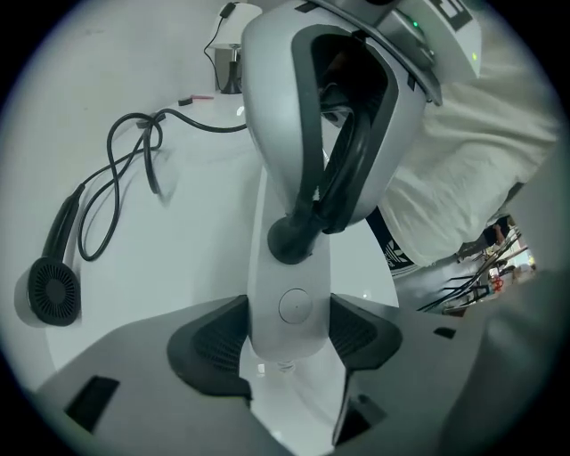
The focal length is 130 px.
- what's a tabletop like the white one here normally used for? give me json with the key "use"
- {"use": "holding things up on a flat surface"}
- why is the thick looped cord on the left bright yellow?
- it isn't yellow, the thick looped cord on the left is black.
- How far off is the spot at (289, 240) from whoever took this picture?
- Approximately 7.3 centimetres.
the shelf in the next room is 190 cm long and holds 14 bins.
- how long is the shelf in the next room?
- the shelf in the next room is 190 cm long.
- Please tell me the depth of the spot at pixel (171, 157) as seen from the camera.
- The camera is 15.8 centimetres from the spot at pixel (171, 157).
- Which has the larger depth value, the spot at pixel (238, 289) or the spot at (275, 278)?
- Farther: the spot at pixel (238, 289)
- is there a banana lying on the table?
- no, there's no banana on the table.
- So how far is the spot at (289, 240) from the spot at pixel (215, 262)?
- 7.9 centimetres or so.
